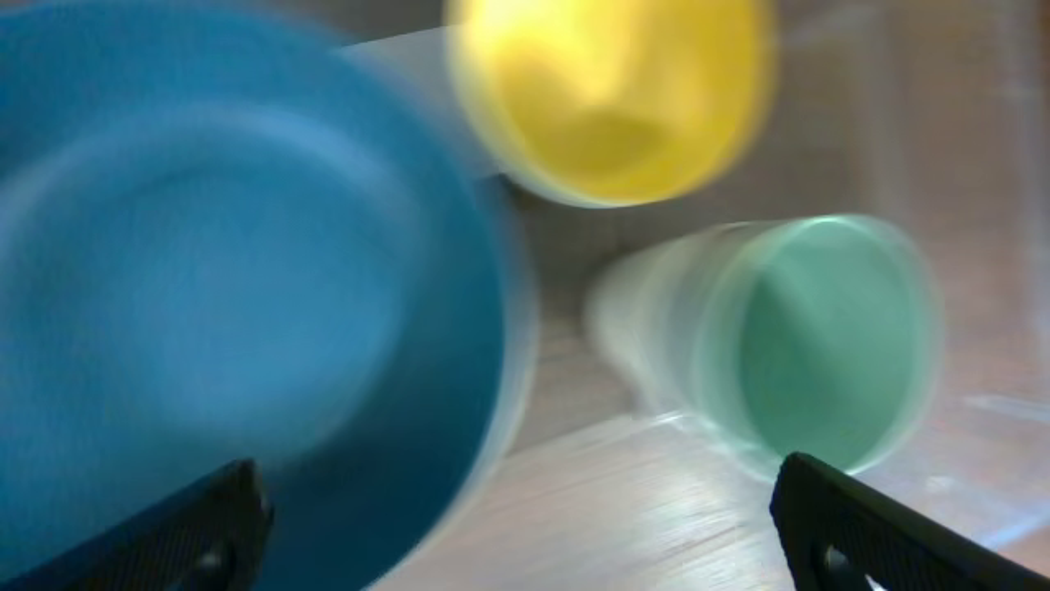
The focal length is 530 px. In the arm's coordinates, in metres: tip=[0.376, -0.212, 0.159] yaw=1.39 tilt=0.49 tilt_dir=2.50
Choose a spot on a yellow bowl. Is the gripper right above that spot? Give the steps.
Yellow bowl: pixel (614, 91)
Spot straight below the gripper: (454, 375)
Offset right in the picture ≈ 0.074 m
Offset up in the picture ≈ 0.125 m
Picture right, in the arm's axes = (cos(yaw), sin(yaw)) = (cos(1.39), sin(1.39)) = (0.180, 0.984)
Picture up, in the arm's axes = (-sin(yaw), cos(yaw)) = (-0.984, 0.180)
Move = offset right · picture right + offset up · picture up = 0.074 · (0.180, 0.984) + 0.125 · (-0.984, 0.180) = (-0.110, 0.095) m
Goal = tip + move = (0.376, -0.212) + (-0.110, 0.095) = (0.266, -0.117) m
Distance to move = √((-0.110)² + 0.095²) = 0.145 m
Lined up (within 0.02 m)? 0.145 ≥ 0.02, so no
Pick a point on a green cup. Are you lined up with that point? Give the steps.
Green cup: pixel (763, 322)
Spot straight below the gripper: (454, 375)
Offset right in the picture ≈ 0.105 m
Offset up in the picture ≈ 0.023 m
Picture right, in the arm's axes = (cos(yaw), sin(yaw)) = (cos(1.39), sin(1.39)) = (0.180, 0.984)
Picture up, in the arm's axes = (-sin(yaw), cos(yaw)) = (-0.984, 0.180)
Move = offset right · picture right + offset up · picture up = 0.105 · (0.180, 0.984) + 0.023 · (-0.984, 0.180) = (-0.004, 0.107) m
Goal = tip + move = (0.376, -0.212) + (-0.004, 0.107) = (0.372, -0.105) m
Distance to move = √((-0.004)² + 0.107²) = 0.107 m
Lined up (within 0.02 m)? 0.107 ≥ 0.02, so no
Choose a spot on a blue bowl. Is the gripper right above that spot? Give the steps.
Blue bowl: pixel (264, 311)
Spot straight below the gripper: (454, 375)
Offset right in the picture ≈ -0.075 m
Offset up in the picture ≈ 0.025 m
Picture right, in the arm's axes = (cos(yaw), sin(yaw)) = (cos(1.39), sin(1.39)) = (0.180, 0.984)
Picture up, in the arm's axes = (-sin(yaw), cos(yaw)) = (-0.984, 0.180)
Move = offset right · picture right + offset up · picture up = -0.075 · (0.180, 0.984) + 0.025 · (-0.984, 0.180) = (-0.038, -0.069) m
Goal = tip + move = (0.376, -0.212) + (-0.038, -0.069) = (0.338, -0.281) m
Distance to move = √((-0.038)² + (-0.069)²) = 0.079 m
Lined up (within 0.02 m)? 0.079 ≥ 0.02, so no
